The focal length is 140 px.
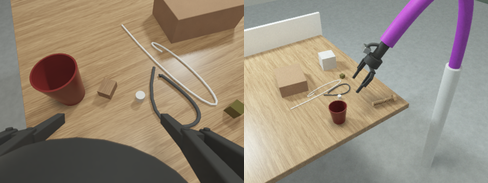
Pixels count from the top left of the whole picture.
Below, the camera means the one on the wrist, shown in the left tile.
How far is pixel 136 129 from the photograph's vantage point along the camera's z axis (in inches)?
9.57

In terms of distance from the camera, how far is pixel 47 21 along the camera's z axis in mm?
413

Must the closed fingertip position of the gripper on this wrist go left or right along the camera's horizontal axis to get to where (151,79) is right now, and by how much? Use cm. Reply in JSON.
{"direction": "right", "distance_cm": 7.0}

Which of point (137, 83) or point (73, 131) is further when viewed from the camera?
point (137, 83)

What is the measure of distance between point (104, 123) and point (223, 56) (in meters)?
0.30

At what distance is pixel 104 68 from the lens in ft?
1.03

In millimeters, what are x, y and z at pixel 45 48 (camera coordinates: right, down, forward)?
(-197, -112, 358)

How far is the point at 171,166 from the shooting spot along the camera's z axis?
21.3 cm

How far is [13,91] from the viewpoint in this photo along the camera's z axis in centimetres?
142.6

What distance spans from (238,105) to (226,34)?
0.665ft

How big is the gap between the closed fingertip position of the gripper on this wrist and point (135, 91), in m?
0.14

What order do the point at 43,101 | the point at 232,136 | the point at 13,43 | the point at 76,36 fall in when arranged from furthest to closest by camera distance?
the point at 13,43 → the point at 76,36 → the point at 43,101 → the point at 232,136

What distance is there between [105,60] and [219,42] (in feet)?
0.89

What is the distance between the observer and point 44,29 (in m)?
0.40

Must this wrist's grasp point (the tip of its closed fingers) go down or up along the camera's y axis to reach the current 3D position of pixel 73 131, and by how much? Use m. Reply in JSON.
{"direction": "down", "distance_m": 0.042}

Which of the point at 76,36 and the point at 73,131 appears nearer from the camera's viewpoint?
the point at 73,131

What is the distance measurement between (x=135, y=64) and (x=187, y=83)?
4.60 inches

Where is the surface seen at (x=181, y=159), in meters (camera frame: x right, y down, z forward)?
(0.093, 0.106, 0.217)

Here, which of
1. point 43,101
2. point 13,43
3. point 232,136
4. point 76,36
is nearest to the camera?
point 232,136

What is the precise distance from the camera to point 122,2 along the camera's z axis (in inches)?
17.04

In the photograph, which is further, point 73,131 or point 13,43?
point 13,43

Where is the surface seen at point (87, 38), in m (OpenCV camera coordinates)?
(-0.092, -0.142, 0.366)

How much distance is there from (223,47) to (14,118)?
1602 mm

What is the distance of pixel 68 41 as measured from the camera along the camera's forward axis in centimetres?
36.5

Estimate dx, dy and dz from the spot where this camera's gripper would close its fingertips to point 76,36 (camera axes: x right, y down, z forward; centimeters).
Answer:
(-11.3, -17.9, 22.1)

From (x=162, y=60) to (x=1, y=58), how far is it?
208.4 cm

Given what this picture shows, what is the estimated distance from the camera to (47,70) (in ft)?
0.81
